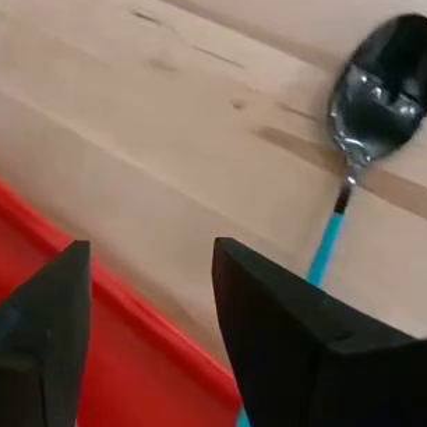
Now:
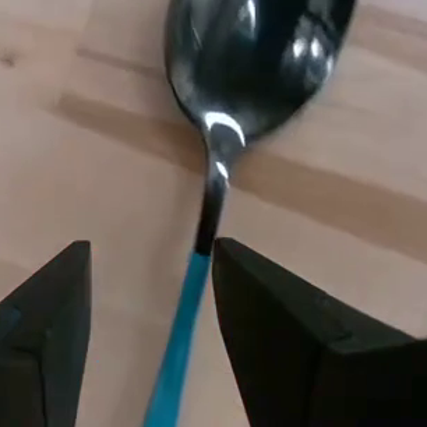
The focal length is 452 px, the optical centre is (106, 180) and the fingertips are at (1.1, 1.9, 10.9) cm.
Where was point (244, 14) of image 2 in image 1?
[375, 94]
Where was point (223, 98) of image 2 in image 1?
[359, 135]
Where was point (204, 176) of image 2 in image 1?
[343, 178]
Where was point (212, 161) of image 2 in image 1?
[348, 170]
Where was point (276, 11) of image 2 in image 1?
[392, 94]
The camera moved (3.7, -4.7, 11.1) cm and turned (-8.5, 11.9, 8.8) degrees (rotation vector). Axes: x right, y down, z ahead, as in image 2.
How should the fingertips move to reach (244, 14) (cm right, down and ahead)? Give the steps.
Match in image 1: (375, 94)
Lens distortion: small, but the parallax is too slight for a reliable depth
Depth by eye ≈ 10.3 cm
Right of the camera = (x − centre x) × depth ÷ focal length = (244 − 106) × 10.3 ÷ 452 = 3.1 cm
Down from the camera = (y − centre y) × depth ÷ focal length = (14 − 180) × 10.3 ÷ 452 = -3.8 cm
Offset = (right, down, depth) − fingertips = (3.1, -3.8, 10.3) − (1.1, 1.9, 10.9) = (2.0, -5.7, -0.6) cm
Between the fingers? no
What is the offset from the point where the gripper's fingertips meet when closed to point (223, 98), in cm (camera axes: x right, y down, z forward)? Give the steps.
Match in image 1: (359, 135)
Lens distortion: small
With the camera's turn undone = (359, 135) rotated by (8.5, -11.9, -8.8) degrees = (239, 43)
Parallax in y = 43 − 98 = -55 px
Pixels from centre = 43 − 180 = -137 px
Depth = (focal length × move down − pixels from centre × move ahead) ÷ parallax = (452 × (-4.7) − (-137) × 11.1) ÷ (-55) = (-2124.4 − (-1520.7)) ÷ (-55) = -603.7 ÷ (-55) = 11.0 cm
Right of the camera = (x − centre x) × depth ÷ focal length = (223 − 106) × 11.0 ÷ 452 = 2.8 cm
Down from the camera = (y − centre y) × depth ÷ focal length = (98 − 180) × 11.0 ÷ 452 = -2.0 cm
Offset = (right, down, depth) − fingertips = (2.8, -2.0, 11.0) − (1.1, 1.9, 10.9) = (1.7, -3.9, 0.1) cm
Between the fingers? no
